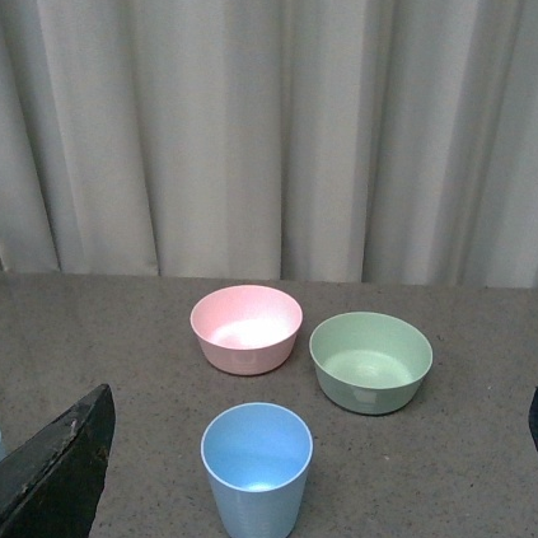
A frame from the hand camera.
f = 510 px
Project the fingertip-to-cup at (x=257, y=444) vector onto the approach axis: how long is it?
Roughly 0.207 m.
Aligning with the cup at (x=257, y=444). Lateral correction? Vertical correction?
Adjust 0.019 m left and 0.239 m down.
